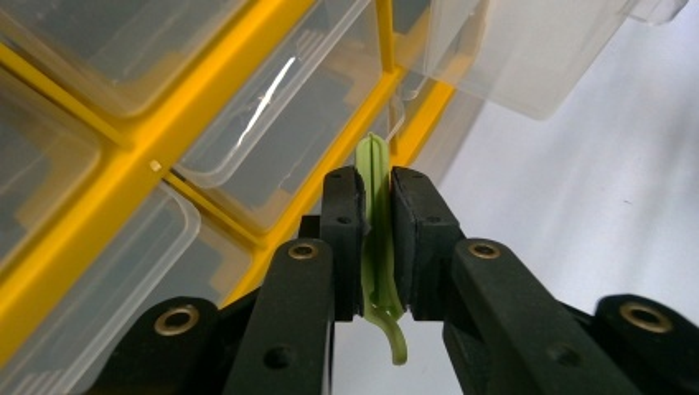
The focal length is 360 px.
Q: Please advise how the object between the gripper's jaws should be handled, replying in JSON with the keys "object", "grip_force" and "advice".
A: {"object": "slender green item resembling a pod", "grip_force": "light", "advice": "Maintain a gentle, steady grip and move slowly, as the item appears soft and could be crushed."}
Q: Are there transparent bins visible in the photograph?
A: Yes, several transparent bins are visible.
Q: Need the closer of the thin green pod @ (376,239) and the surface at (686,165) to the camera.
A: thin green pod @ (376,239)
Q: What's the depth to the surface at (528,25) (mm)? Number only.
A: 144
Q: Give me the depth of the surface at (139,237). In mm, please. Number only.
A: 102
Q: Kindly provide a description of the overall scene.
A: A black gripper holds a slender green item, which resembles a pod, between its two jaws. To the left stands a yellow frame containing clear plastic bins, and another translucent container appears near the top right. A pale, plain surface fills much of the right side of the view.
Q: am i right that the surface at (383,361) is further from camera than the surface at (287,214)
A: Yes.
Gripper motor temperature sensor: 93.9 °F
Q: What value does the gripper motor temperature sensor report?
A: 93.9 °F
